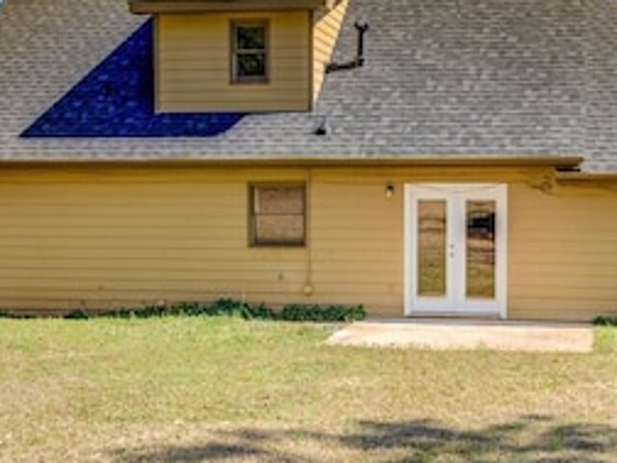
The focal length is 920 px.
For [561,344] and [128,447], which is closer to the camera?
[128,447]

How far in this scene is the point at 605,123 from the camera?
1329cm

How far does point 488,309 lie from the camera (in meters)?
13.1

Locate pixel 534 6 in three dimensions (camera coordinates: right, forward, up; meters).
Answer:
(3.80, 15.10, 3.78)

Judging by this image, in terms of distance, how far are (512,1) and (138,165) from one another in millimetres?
6738

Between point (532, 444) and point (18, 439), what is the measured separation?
11.6 feet

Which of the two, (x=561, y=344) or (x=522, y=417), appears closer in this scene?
(x=522, y=417)

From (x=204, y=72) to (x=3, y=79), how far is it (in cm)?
386

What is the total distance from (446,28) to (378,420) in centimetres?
971

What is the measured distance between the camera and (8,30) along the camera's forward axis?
17.5 metres

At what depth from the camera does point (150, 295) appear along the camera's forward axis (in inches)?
570

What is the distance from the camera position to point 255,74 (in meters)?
14.5

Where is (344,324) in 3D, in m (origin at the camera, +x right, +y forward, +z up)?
(0.51, 12.80, -1.30)

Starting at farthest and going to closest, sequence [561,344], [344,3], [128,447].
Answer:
[344,3] > [561,344] > [128,447]

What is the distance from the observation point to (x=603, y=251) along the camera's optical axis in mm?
12653

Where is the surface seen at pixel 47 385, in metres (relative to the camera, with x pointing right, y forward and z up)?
(-2.32, 8.69, -1.40)

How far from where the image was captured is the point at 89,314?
47.7 ft

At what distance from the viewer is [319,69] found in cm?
1447

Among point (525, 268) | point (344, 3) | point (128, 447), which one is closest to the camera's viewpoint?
point (128, 447)

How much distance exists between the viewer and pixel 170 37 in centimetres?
1474

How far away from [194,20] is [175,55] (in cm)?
62

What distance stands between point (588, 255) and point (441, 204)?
2.25 m

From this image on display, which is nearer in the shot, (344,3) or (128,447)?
(128,447)
